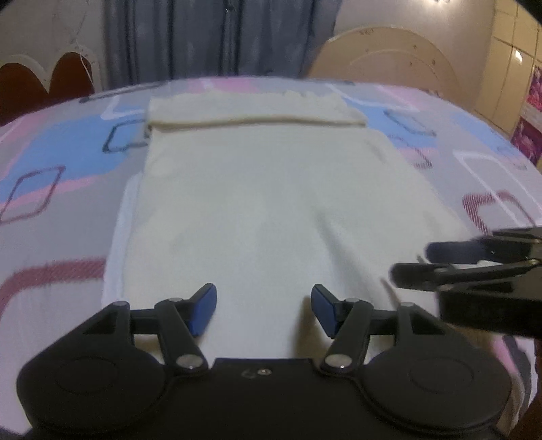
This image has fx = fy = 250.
Quick one: depth of the cream garment at [265, 189] (cm)? Just the number. -> 24.6
Given the spot at [263, 91] and the cream round board at [389, 54], return the one closer to the camera. -> spot at [263, 91]
What distance is the spot at [361, 48] from the camera at (cm)? Just the number. -> 128.4
How far away does the spot at [426, 348] sit from the point where this was shot (cm)? Just the number. -> 5.8
In this picture, how far from the camera is the spot at [467, 294] (cm)? Just the number. -> 8.1
Measure how far the cream round board at [389, 54] and the cream garment at [265, 189] are from each other. I need it in cm. Just the number. -> 184.1
Guess how far the spot at [405, 247] is from the lens. I need it in cm. Just the number. -> 20.4
Measure the spot at [467, 294] to the spot at [189, 250], straight line. I need it in cm. Just the number. -> 17.9
